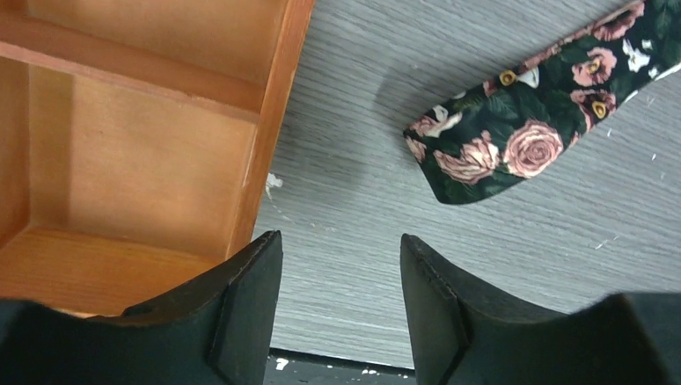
**Question:** Give the 3D distance separating pixel 315,228 and pixel 63,180. A rough figure will do. Tell me briefly.
**Answer:** Somewhere around 11 cm.

**Question:** How far from the camera would you say pixel 63,180 is? A rough figure will do. Tell me briefly.
**Answer:** Roughly 15 cm.

**Question:** Estimate depth: pixel 578,286. A rough figure will do. Tell me briefly.
**Answer:** 23 cm from the camera.

**Question:** At what distance from the camera does pixel 0,200 appear? A rough figure will do. Tell me briefly.
**Answer:** About 14 cm from the camera.

**Question:** How far is pixel 578,286 away from pixel 0,200? A rough figure will do. Tell me briefly.
**Answer:** Just about 29 cm.

**Question:** How much distance separates the camera from pixel 328,29? A rough figure will do. Tell me briefly.
**Answer:** Its depth is about 15 cm.

